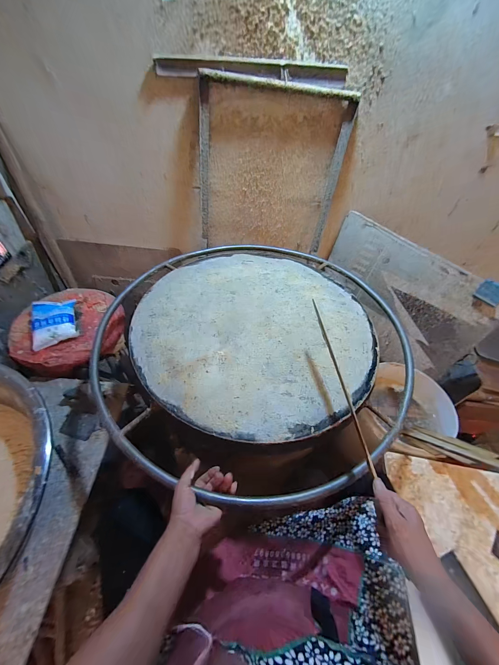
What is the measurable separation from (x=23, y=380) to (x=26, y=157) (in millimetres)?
791

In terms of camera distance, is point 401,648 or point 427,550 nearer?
point 427,550

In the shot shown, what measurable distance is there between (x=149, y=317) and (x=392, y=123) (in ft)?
3.054

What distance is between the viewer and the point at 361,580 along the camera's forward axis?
0.446 m

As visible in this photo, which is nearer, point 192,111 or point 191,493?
point 191,493

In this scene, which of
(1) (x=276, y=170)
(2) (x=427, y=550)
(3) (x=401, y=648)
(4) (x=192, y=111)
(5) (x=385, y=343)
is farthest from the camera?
(5) (x=385, y=343)

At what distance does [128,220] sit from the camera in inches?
42.44

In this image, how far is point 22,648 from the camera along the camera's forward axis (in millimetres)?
453

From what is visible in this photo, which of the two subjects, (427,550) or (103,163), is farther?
(103,163)

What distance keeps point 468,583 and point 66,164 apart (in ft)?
5.214

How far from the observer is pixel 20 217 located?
39.18 inches

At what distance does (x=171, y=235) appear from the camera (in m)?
1.106

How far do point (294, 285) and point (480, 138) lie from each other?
741 millimetres

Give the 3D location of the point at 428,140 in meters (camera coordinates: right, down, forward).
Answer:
(0.571, -0.612, 0.829)

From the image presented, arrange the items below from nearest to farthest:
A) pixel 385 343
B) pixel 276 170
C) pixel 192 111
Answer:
pixel 192 111 < pixel 276 170 < pixel 385 343

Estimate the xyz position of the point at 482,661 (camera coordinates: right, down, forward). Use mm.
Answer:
(249, 352, 278)

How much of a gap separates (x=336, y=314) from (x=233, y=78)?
2.317 feet

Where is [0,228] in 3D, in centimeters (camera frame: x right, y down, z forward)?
(-88.5, -36.9, 92.6)

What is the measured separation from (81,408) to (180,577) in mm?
524

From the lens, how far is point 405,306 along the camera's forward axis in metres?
0.952

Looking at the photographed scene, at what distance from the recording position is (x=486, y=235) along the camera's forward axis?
40.86 inches

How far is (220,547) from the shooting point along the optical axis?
529mm

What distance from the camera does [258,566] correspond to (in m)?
0.530
